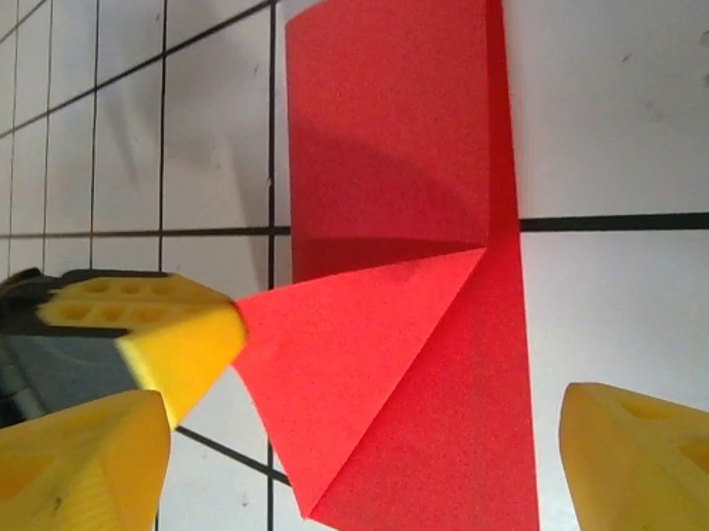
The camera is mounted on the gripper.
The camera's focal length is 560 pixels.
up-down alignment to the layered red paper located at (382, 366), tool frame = 2 inches down
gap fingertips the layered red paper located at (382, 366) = 4 inches
